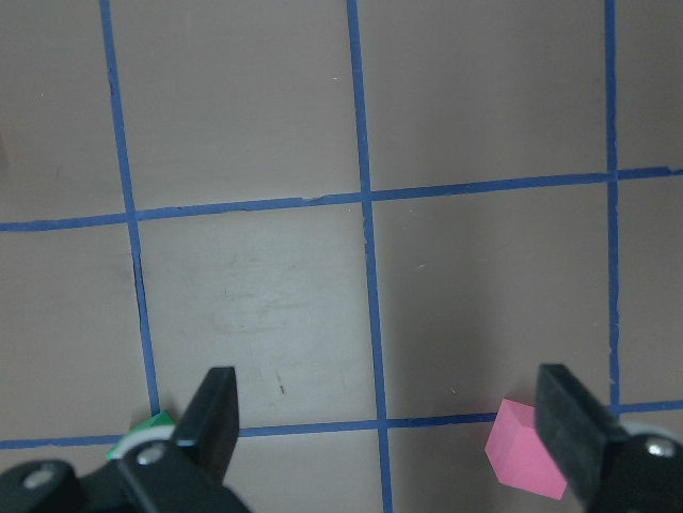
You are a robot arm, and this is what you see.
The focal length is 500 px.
the point at x=174, y=223 vs the point at x=219, y=402 farther: The point at x=174, y=223
the point at x=494, y=184 depth estimate: 485 millimeters
the point at x=401, y=438 camera distance: 520 millimeters
the point at x=339, y=325 depth (from camera): 508 millimeters
range the point at x=219, y=402 to the point at x=174, y=223: 407 millimeters
the point at x=543, y=173 distance from viewpoint: 482 millimeters
